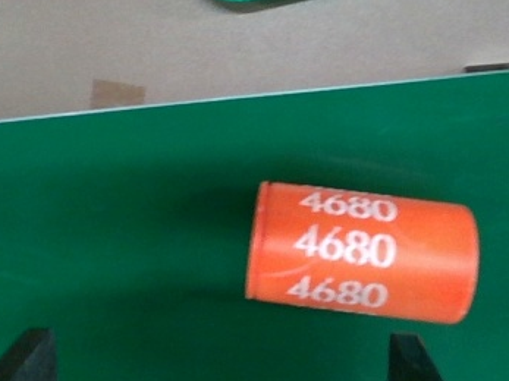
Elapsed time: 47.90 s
Question: Roughly how long would you say the cylinder at pixel (363,251) is? Report lengths in centimetres.
Answer: I'd guess 6.9 centimetres.

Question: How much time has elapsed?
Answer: The elapsed time is 47.90 s.

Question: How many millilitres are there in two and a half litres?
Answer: There are 2500 millilitres in two and a half litres.

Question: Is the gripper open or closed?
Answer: The gripper is open, with its two fingers well apart.

Question: How wide should I open the fingers to get around the cylinder at pixel (363,251)? Report lengths in centimetres.
Answer: Around 3.7 centimetres across.

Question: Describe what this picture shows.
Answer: An orange cylinder printed with "4680" three times in white lies on a green surface, with a beige area behind it and dark gripper fingertips at the bottom edge.

Question: How far from the camera would you say the cylinder at pixel (363,251) is? Report lengths in centimetres.
Answer: Close to 17.0 centimetres.

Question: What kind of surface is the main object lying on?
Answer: It is lying on a smooth green surface.

